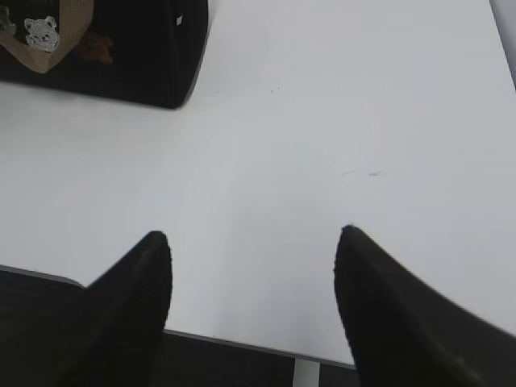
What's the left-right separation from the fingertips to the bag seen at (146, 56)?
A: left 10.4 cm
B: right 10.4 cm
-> A
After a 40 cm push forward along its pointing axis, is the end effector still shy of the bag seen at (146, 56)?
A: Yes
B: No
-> B
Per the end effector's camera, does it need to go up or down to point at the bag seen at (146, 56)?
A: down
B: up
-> B
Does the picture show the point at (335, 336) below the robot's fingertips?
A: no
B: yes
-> B
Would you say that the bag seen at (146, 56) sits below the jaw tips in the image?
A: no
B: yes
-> A
